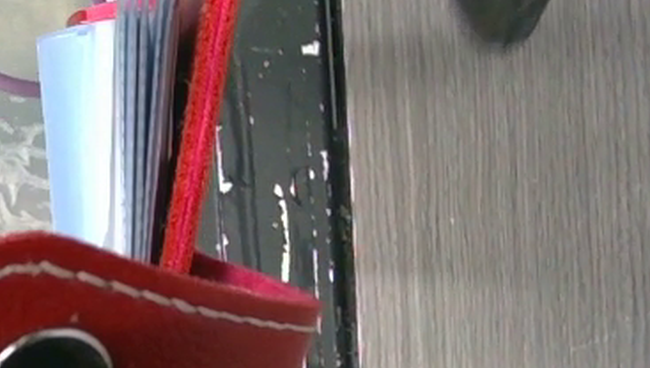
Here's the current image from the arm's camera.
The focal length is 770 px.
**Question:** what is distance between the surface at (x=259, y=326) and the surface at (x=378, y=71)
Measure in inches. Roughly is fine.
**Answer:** 13in

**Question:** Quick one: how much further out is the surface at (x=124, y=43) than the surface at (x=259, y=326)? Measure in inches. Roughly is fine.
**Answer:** 1in

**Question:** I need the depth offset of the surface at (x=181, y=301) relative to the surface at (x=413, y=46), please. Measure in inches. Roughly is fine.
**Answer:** -13in

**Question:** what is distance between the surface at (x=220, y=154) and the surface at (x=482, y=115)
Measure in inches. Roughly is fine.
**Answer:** 5in

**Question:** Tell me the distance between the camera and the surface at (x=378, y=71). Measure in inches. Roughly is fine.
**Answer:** 15in

